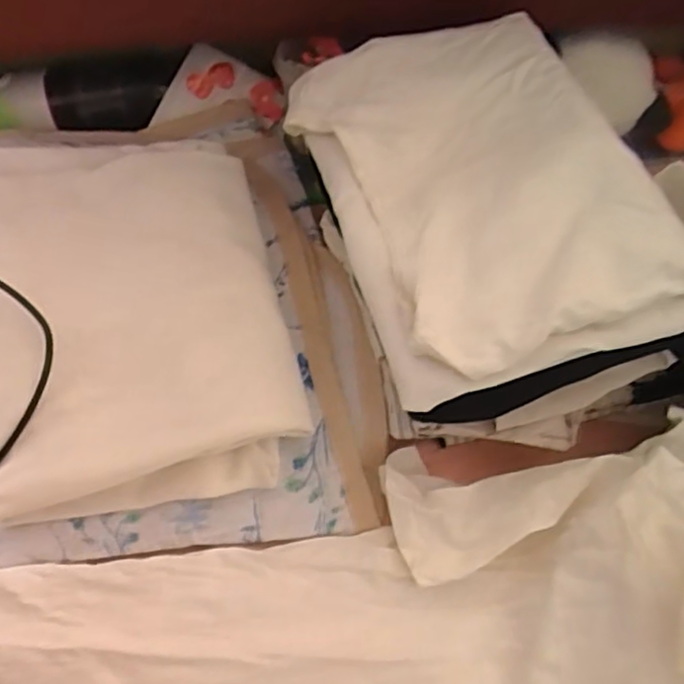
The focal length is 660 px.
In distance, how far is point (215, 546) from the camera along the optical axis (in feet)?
1.51

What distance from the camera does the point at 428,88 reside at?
1.697 ft

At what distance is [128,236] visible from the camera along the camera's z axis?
1.718 ft

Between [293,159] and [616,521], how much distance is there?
45.5 cm

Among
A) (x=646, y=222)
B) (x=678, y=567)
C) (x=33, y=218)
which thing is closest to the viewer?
(x=678, y=567)

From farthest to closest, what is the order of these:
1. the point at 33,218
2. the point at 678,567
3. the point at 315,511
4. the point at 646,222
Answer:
the point at 33,218
the point at 315,511
the point at 646,222
the point at 678,567

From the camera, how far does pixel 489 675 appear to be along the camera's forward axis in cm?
41.2

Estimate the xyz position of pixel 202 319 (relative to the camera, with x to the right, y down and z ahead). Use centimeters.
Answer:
(-10.1, -1.6, 48.1)

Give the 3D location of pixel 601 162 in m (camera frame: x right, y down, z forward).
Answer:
(0.174, -0.120, 0.443)

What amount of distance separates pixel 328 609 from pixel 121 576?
0.14 m

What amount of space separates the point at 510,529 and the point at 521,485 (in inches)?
1.20

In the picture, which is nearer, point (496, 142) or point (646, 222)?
point (646, 222)

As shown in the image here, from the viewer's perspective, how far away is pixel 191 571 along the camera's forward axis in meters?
0.45

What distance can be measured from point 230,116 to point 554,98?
0.34m

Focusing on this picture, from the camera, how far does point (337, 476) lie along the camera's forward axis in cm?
48.2

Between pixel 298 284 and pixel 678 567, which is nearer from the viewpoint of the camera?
pixel 678 567

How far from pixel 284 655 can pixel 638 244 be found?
33.7cm

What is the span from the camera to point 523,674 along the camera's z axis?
1.343ft

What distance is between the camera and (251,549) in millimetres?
462

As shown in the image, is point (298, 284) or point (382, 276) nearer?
point (382, 276)

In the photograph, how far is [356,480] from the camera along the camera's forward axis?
49.6cm

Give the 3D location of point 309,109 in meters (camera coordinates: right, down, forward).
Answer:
(-0.025, -0.180, 0.515)

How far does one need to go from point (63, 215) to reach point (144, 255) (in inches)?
3.10
